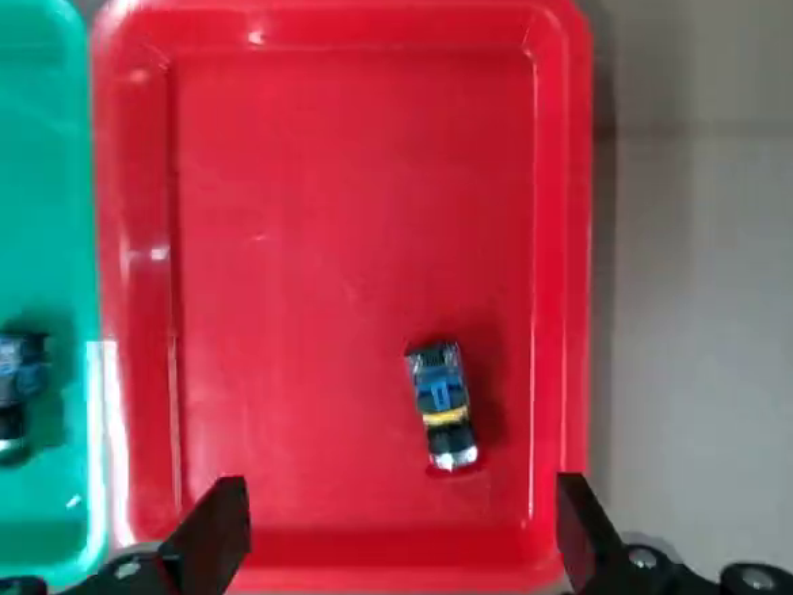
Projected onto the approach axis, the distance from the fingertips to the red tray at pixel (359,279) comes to 15.9 centimeters.
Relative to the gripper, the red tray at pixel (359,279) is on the left.
